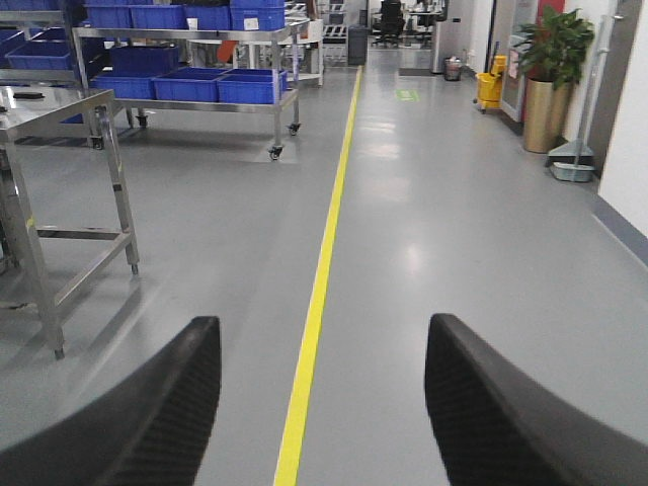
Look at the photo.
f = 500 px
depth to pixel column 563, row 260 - 2.34m
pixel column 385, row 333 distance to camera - 1.81m
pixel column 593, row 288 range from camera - 2.13m
